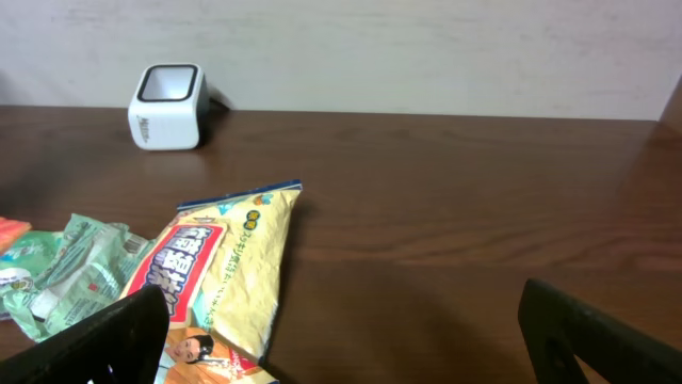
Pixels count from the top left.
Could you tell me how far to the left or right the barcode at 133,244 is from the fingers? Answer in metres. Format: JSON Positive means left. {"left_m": 0.175}
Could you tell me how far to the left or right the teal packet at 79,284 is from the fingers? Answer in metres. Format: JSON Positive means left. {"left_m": 0.181}
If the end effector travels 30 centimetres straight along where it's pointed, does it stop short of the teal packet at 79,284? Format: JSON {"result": false}
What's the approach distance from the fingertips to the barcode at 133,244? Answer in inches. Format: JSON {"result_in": 6.8}
